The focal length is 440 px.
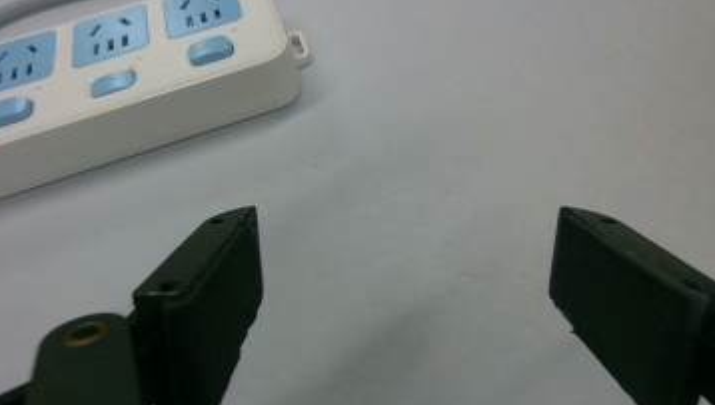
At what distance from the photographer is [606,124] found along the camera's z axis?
0.587 ft

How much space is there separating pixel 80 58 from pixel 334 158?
12.0cm

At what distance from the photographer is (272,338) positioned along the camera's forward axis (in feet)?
0.486

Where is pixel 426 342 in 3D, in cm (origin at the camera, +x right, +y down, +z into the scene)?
(2.3, 4.6, 14.1)

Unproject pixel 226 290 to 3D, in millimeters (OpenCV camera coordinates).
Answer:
(-24, 16, 81)

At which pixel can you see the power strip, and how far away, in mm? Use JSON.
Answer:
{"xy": [100, 74], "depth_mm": 186}

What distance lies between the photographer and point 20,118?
17.7 cm

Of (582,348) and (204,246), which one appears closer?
(204,246)

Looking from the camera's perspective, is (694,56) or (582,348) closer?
(582,348)

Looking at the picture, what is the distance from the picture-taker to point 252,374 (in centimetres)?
14.3

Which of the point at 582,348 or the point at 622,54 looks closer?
the point at 582,348

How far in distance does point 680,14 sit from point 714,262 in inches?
5.42

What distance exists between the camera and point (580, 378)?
130 millimetres

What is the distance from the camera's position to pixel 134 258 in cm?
17.1

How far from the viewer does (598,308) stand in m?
0.082

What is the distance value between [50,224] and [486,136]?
0.614 feet

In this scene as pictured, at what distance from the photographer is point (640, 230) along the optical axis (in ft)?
0.502

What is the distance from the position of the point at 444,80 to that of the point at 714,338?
159 millimetres
